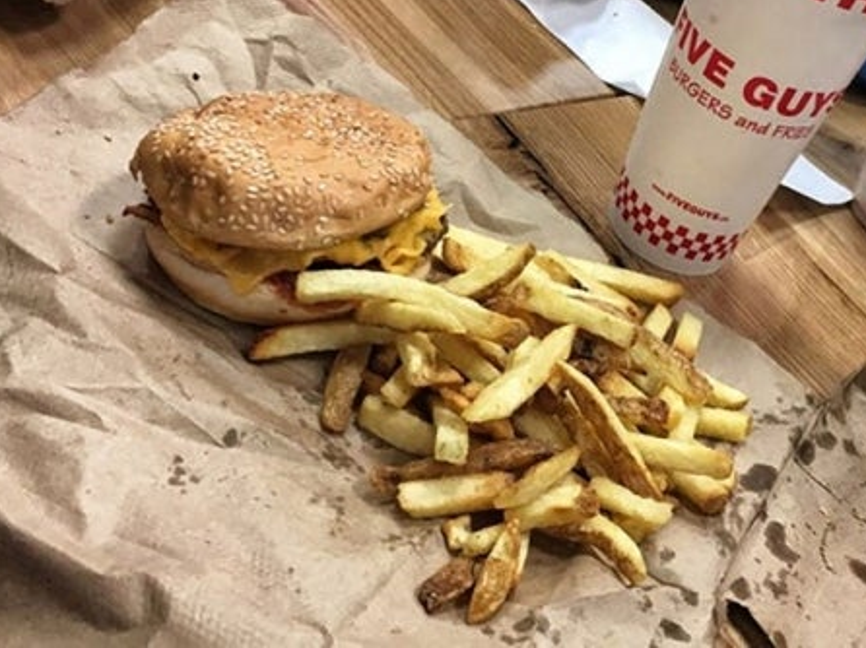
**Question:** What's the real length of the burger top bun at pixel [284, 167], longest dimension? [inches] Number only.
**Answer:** 4

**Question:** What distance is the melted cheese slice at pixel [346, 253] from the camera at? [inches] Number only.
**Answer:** 29

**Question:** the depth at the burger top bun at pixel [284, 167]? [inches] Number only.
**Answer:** 28

